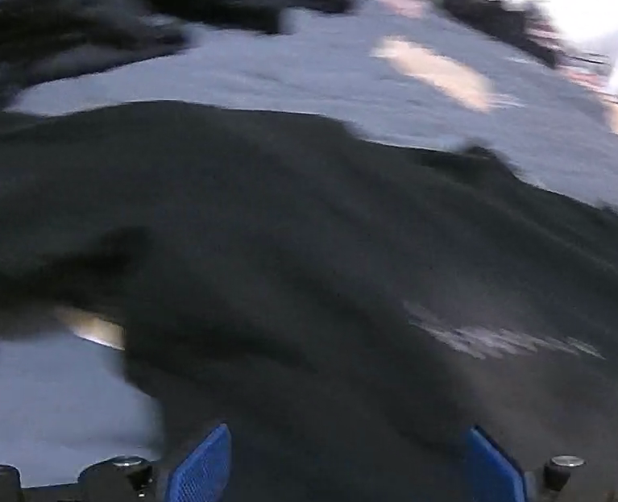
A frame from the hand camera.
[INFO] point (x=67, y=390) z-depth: 24.8 cm
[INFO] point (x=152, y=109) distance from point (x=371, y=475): 25.9 cm
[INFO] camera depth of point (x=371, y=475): 23.1 cm
